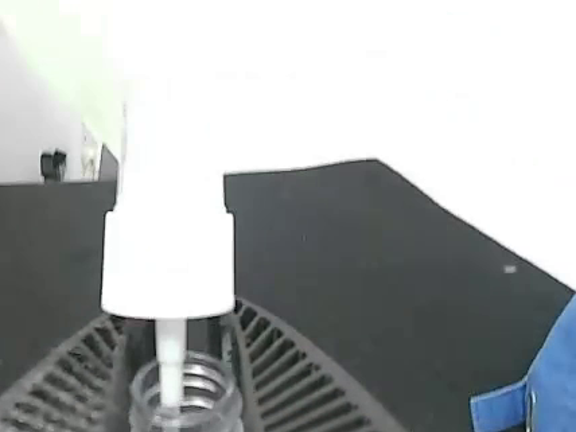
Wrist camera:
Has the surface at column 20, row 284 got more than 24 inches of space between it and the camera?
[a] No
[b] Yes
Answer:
a
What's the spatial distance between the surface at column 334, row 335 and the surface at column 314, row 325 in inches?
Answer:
0.5 inches
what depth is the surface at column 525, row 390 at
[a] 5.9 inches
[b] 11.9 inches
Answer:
b
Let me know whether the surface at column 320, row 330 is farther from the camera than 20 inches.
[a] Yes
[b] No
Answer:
b
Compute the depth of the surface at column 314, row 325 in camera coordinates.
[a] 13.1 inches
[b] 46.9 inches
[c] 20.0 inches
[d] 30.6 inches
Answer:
a
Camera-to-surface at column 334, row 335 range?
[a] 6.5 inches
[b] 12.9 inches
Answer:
b
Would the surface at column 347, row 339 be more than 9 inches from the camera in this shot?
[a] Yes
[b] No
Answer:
a
